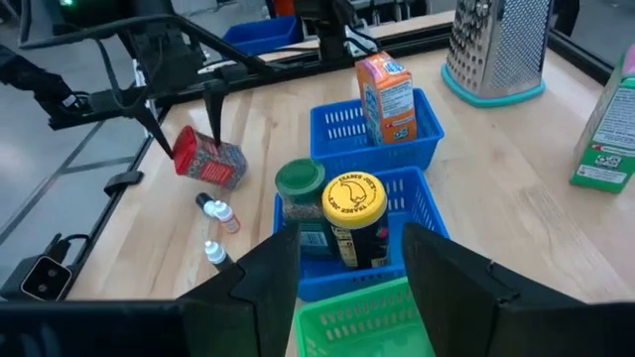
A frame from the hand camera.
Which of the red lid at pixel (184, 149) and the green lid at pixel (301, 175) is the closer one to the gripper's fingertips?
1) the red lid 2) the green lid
2

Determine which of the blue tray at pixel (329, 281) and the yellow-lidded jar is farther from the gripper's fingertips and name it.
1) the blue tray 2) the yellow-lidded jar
1

